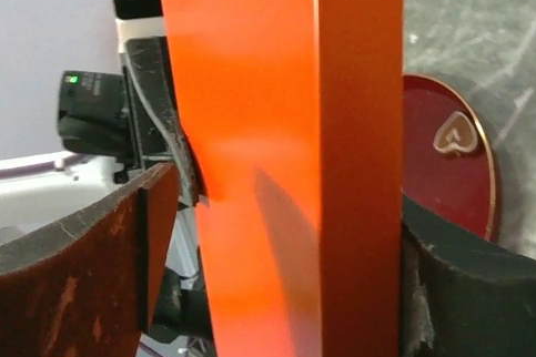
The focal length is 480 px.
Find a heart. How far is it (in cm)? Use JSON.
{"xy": [455, 138], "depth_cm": 46.3}
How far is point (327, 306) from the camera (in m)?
0.09
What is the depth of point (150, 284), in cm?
11.7
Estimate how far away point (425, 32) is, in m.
0.57
